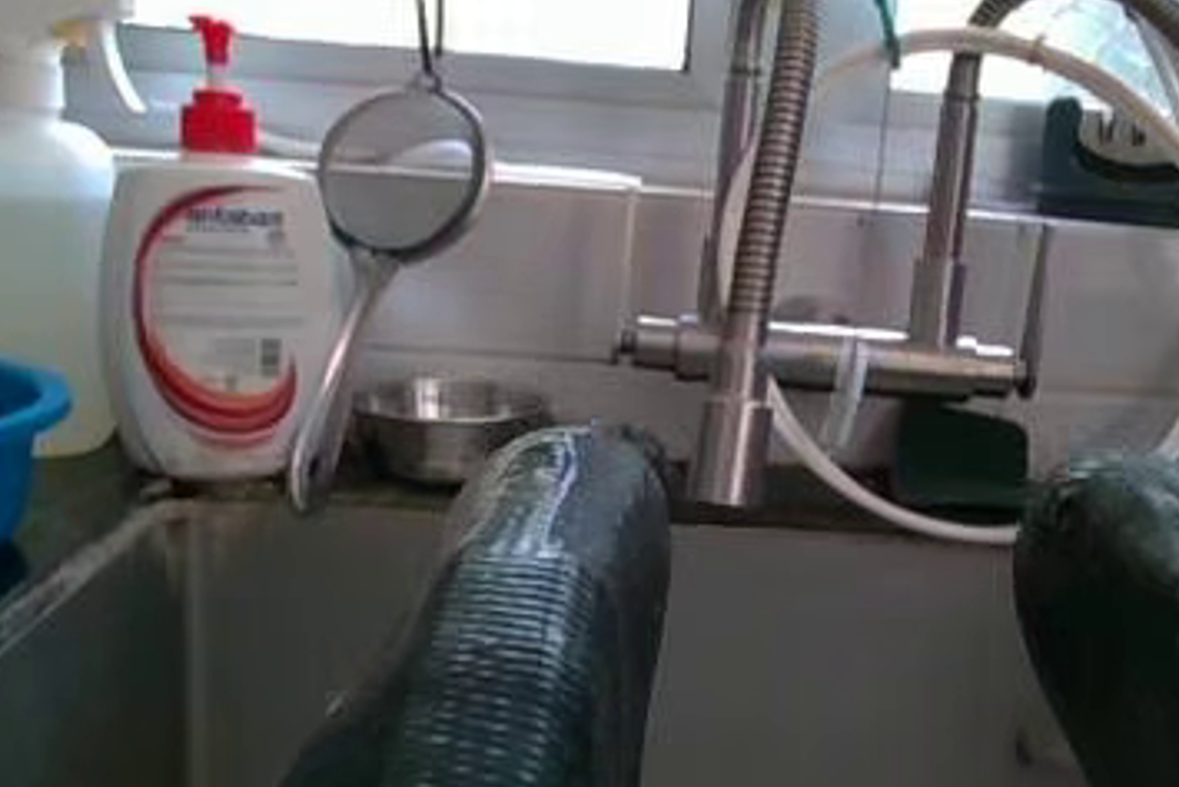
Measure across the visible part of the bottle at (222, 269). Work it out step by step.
Physical size ≈ 18.5 cm
Opposite edges: (222, 21), (222, 479)
Size in the image = 479 - 21 = 458 px
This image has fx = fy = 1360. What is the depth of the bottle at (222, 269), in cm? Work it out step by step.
Distance from the camera = focal length * physical size / size in the image = 1360 * 18.5 / 458 = 54.9 cm
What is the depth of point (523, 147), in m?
0.677
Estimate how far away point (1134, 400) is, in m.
0.648
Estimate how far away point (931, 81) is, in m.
0.593
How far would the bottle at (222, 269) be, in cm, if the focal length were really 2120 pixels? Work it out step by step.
Distance from the camera = focal length * physical size / size in the image = 2120 * 18.5 / 458 = 85.6 cm
